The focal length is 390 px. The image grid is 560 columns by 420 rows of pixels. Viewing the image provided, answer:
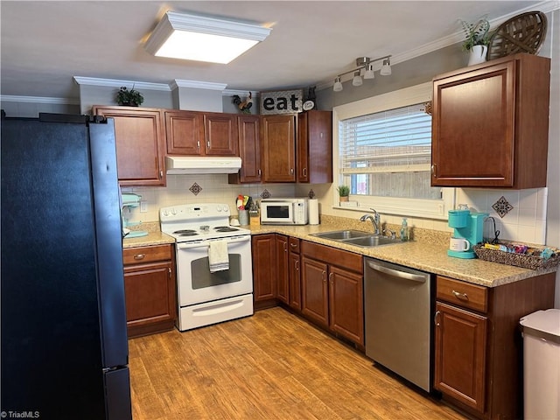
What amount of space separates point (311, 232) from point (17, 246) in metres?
2.87

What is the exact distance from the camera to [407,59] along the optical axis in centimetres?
319

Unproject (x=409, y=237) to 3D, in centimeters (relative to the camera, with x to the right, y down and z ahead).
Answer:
(109, 23, 328)

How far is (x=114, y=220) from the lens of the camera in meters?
1.30

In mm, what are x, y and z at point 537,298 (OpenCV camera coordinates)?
(1491, 514, 2262)

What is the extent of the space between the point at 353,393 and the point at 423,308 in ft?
2.42

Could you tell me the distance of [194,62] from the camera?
3.25 meters

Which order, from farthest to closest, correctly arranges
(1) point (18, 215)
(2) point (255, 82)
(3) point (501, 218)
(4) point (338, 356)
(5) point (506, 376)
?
1. (2) point (255, 82)
2. (4) point (338, 356)
3. (3) point (501, 218)
4. (5) point (506, 376)
5. (1) point (18, 215)

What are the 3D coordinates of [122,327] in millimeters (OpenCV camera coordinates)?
(-546, 409, 1358)

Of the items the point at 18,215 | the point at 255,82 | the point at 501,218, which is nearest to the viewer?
the point at 18,215

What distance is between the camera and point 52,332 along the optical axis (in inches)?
48.4

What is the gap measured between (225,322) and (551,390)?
2.68 m

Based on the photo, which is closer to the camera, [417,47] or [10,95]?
[417,47]

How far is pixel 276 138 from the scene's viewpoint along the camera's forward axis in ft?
14.1

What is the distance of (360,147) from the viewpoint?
3908 mm

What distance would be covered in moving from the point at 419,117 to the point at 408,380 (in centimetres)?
203

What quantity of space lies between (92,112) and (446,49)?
10.0ft

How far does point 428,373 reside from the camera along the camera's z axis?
244 cm

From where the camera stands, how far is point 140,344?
3416mm

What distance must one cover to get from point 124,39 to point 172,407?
2456 millimetres

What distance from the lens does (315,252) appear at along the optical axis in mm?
3496

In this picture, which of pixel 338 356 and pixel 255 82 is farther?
pixel 255 82
